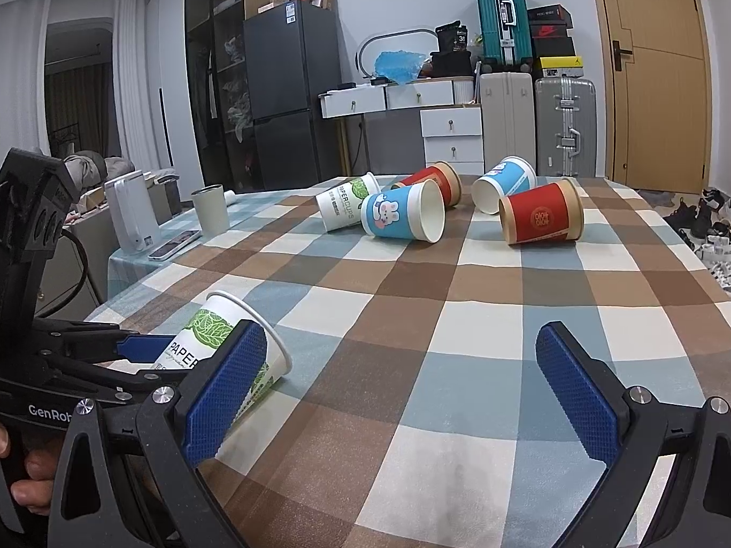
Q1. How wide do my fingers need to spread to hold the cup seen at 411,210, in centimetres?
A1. 6.0 cm.

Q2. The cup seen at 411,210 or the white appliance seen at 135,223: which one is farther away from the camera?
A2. The white appliance.

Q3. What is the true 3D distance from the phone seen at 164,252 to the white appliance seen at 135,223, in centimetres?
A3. 15.8 cm.

